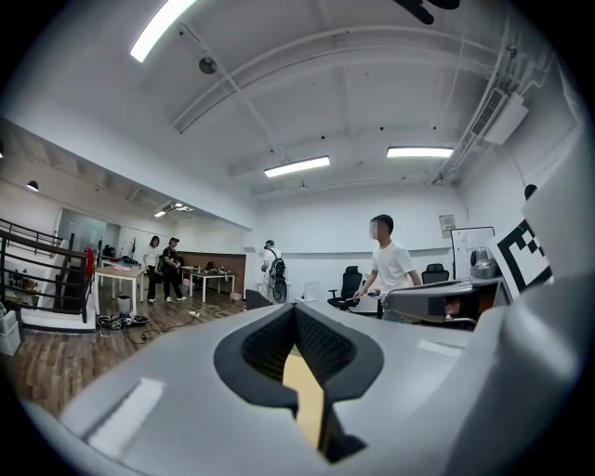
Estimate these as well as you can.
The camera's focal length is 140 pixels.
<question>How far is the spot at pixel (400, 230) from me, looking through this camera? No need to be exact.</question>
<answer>114 in</answer>
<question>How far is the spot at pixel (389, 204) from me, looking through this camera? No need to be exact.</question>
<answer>121 in</answer>
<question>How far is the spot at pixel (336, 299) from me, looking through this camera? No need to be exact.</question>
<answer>111 in</answer>
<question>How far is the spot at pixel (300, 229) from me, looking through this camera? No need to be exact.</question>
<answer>147 in</answer>
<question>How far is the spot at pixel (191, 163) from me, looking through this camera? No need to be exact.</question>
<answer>88 in</answer>
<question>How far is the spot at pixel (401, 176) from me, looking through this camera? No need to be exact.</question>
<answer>109 in</answer>
